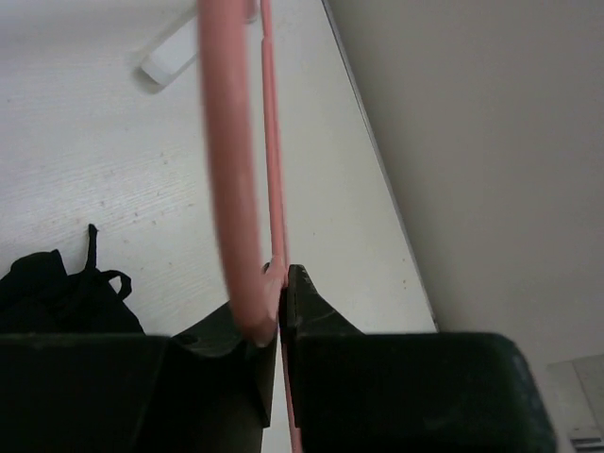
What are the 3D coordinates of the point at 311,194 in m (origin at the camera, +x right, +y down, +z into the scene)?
(0.015, -0.042, 0.492)

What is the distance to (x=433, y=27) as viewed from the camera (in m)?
0.509

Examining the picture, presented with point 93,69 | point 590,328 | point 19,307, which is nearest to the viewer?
point 19,307

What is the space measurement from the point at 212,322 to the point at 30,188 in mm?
309

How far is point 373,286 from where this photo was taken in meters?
0.542

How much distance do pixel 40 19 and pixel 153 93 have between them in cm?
10.6

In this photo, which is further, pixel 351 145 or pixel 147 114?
pixel 351 145

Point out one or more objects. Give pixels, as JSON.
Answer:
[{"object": "hanger", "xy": [232, 169]}]

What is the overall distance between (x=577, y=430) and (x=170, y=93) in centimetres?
76.5

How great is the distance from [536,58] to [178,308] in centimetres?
50.3

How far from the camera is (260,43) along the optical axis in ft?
1.551

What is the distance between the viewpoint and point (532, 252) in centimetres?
52.3

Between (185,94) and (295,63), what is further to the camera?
(295,63)

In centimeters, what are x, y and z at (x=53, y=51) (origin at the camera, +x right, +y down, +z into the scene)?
(-22.3, -15.7, 33.1)

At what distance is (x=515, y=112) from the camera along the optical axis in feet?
1.557

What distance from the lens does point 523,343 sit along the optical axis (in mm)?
581

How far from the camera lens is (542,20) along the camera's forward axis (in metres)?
0.421

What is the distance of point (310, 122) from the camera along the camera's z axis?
509 mm
